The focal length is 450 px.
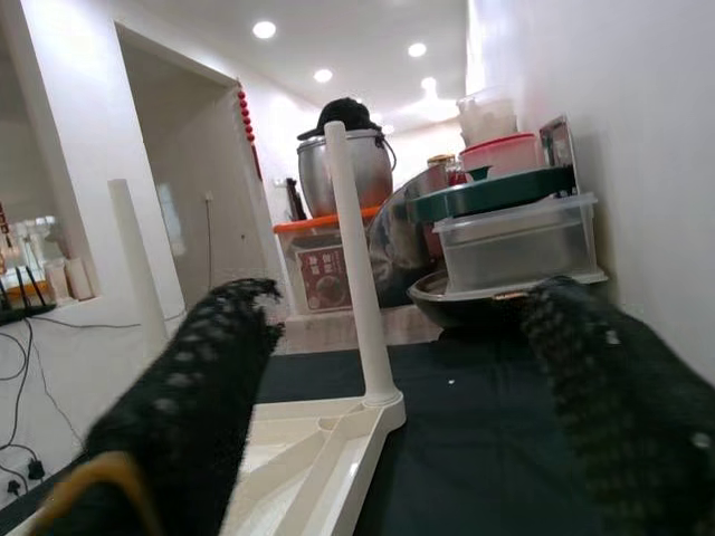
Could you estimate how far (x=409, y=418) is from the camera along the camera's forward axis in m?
0.612

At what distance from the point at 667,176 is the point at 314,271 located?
965 millimetres

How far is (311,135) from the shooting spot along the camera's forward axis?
1368mm

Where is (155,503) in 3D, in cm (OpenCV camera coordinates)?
(-3.0, 3.6, 6.8)

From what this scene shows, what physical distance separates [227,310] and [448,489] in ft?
1.474

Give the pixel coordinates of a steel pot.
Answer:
(370, 172)

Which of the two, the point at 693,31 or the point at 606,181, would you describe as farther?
the point at 606,181

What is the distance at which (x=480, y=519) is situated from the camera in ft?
1.339

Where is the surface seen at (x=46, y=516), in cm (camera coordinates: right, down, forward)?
(-4.1, 3.3, 6.0)

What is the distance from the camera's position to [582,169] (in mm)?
836

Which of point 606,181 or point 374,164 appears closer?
point 606,181

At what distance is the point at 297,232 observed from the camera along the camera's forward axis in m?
1.347

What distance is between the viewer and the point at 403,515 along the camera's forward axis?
433 millimetres

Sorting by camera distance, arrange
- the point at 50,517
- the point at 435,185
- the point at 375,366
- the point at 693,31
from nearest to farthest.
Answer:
the point at 50,517 < the point at 693,31 < the point at 375,366 < the point at 435,185

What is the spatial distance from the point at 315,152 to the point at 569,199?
788mm

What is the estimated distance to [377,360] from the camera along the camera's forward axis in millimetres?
587

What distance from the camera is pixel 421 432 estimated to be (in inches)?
22.49
